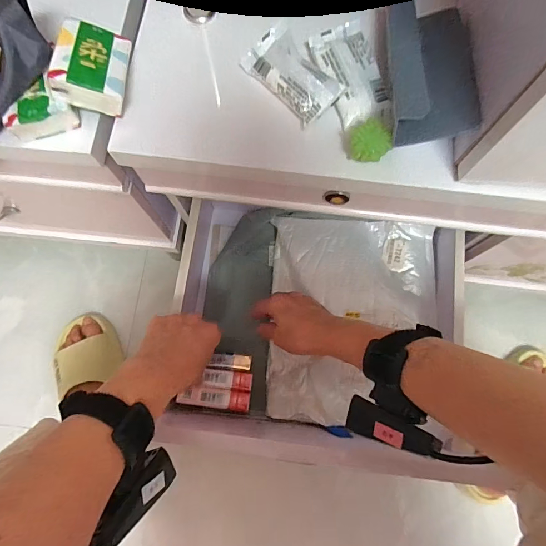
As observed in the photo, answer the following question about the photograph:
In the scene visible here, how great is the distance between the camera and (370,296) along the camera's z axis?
0.472 meters

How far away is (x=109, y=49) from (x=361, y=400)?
0.365 metres

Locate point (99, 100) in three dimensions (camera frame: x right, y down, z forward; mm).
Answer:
(-143, -142, 300)

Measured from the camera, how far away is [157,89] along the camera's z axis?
33.5 centimetres

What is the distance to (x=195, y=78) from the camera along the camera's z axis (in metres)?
0.343

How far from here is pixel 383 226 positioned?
0.503m

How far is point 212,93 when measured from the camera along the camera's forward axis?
0.343m

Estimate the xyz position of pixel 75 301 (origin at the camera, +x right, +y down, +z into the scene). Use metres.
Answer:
(-0.361, 0.052, 0.664)

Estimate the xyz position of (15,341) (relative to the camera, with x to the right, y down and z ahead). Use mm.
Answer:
(-461, 122, 651)

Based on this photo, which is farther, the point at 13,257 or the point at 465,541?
the point at 13,257

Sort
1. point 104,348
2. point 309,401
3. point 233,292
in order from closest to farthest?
point 309,401
point 233,292
point 104,348

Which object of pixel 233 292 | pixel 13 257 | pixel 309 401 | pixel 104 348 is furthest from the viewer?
pixel 13 257

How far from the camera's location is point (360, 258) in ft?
1.579

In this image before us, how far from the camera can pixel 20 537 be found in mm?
177

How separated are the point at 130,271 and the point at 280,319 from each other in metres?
0.395

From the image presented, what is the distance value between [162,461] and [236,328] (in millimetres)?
233

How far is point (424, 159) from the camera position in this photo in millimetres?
316

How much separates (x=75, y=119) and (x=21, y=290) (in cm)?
49.3

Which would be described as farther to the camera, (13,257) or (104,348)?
(13,257)

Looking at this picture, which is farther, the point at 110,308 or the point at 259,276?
the point at 110,308

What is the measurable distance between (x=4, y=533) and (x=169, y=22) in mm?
405

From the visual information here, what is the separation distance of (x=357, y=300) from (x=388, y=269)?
0.062 m

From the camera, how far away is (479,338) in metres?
0.654
